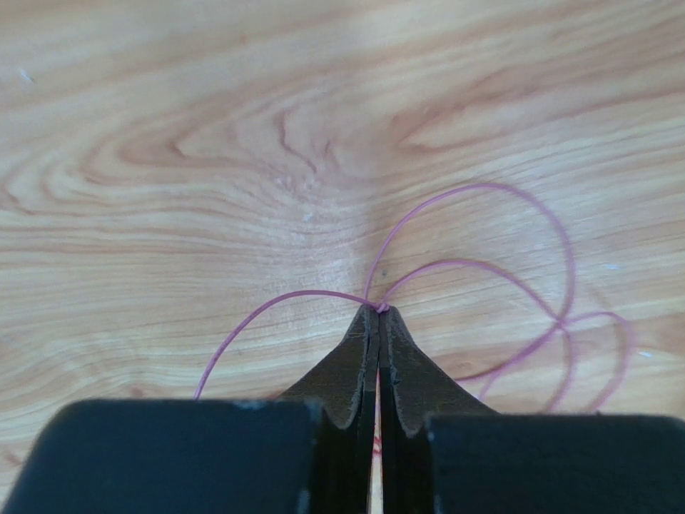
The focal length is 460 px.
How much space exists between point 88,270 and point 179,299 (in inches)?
1.52

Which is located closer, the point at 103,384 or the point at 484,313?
the point at 484,313

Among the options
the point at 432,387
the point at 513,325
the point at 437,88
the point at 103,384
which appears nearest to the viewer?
the point at 432,387

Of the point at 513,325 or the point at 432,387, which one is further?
the point at 513,325

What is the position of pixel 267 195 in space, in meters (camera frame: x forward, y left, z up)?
(0.175, 0.027, 0.023)

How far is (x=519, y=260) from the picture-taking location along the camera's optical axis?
16.7 cm

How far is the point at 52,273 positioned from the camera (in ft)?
0.649

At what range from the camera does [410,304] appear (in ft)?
0.586

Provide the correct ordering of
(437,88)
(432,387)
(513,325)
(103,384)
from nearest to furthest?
(432,387)
(437,88)
(513,325)
(103,384)

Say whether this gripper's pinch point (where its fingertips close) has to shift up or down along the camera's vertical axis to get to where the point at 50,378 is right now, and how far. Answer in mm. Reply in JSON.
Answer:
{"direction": "down", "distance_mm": 33}

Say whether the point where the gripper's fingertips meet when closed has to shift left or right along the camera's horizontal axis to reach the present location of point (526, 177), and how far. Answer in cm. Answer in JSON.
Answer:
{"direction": "right", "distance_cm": 5.3}

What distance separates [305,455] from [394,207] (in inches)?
5.61

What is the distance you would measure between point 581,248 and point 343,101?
101mm

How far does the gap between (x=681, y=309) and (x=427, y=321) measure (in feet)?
0.316

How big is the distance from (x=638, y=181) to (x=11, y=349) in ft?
0.861

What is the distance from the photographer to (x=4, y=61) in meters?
0.175

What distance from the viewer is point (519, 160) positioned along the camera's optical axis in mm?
157

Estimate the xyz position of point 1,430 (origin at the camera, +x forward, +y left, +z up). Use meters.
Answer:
(0.227, 0.158, -0.081)

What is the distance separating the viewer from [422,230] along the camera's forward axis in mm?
170

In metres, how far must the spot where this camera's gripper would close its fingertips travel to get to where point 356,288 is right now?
0.033

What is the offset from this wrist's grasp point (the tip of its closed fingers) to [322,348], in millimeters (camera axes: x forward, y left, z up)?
(42, 20, -17)

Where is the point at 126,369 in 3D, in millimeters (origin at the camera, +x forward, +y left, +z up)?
(207, 92, -49)

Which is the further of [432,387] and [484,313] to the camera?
[484,313]

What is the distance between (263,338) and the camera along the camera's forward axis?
0.632ft

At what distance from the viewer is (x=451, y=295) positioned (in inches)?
6.90

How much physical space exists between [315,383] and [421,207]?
0.322ft

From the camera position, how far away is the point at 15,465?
0.763 feet
